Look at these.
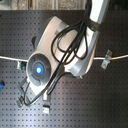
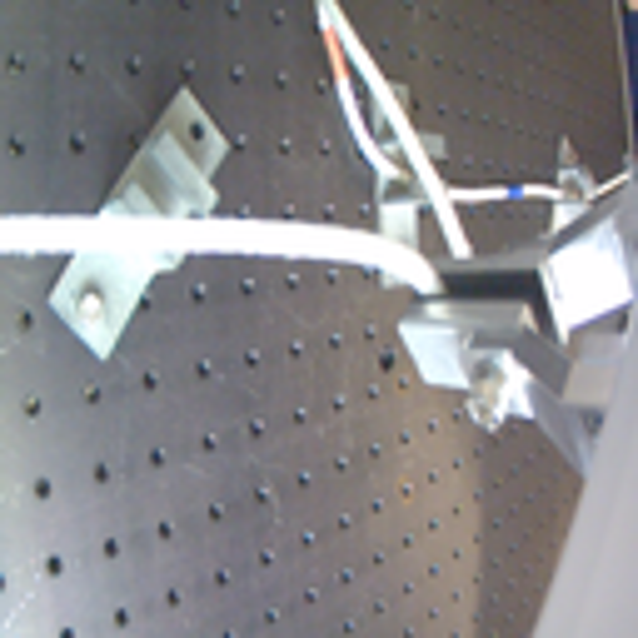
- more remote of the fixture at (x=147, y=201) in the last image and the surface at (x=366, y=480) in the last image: the surface at (x=366, y=480) in the last image
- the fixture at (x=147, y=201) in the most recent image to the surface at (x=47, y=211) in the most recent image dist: 43 millimeters
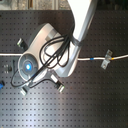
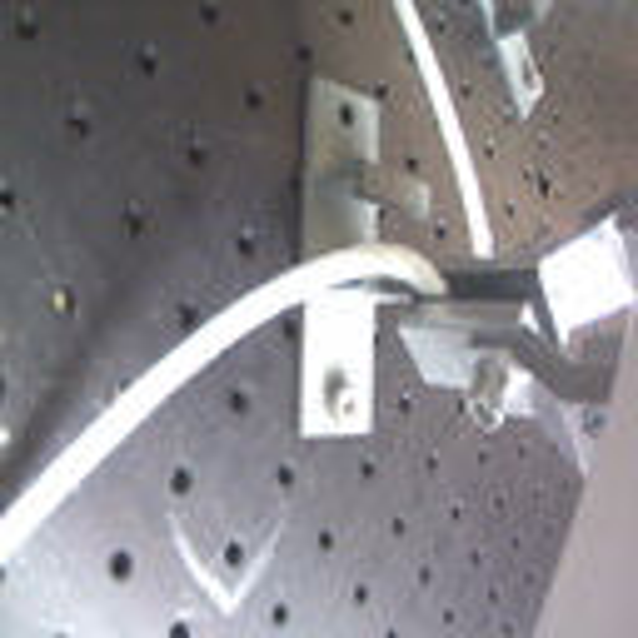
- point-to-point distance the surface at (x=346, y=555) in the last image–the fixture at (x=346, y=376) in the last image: 48 millimeters
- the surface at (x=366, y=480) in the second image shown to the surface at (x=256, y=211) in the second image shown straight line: 126 millimeters
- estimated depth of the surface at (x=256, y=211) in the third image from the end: 238 millimeters
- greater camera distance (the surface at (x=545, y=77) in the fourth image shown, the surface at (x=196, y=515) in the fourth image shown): the surface at (x=545, y=77) in the fourth image shown
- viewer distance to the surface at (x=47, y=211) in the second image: 181 millimeters
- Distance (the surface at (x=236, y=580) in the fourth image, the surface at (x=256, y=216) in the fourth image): 83 millimeters
